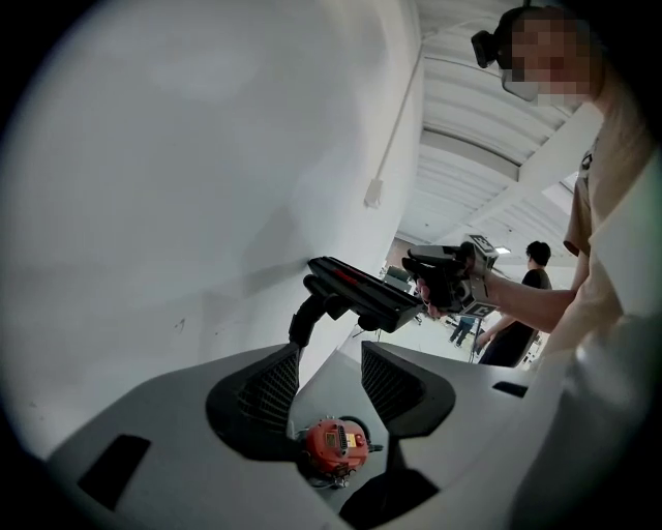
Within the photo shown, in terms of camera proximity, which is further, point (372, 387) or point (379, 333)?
point (379, 333)

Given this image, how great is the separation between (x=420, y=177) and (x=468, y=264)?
2672 mm

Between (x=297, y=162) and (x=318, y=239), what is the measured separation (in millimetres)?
184

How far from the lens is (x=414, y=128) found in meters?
0.834

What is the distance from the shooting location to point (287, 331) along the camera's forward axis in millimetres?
411

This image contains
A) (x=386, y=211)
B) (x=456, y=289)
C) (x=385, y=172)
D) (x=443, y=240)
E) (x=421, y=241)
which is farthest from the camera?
(x=421, y=241)

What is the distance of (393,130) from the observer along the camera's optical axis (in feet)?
1.653

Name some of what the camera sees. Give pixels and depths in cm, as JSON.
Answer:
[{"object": "nozzle", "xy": [365, 294], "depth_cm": 23.3}]

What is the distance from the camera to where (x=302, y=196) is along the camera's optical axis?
0.259m

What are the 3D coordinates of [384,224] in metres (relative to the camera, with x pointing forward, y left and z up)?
(1.074, -0.381, 0.298)

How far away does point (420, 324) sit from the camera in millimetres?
3680

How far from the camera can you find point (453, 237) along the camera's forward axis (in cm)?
356.1

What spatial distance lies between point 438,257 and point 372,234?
66.5 cm

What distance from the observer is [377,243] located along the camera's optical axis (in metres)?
1.120

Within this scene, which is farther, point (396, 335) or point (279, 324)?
point (396, 335)

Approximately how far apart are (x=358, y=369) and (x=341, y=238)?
1.558 metres

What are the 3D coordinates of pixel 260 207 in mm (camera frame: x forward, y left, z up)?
(196, 98, 79)

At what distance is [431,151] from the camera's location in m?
1.374
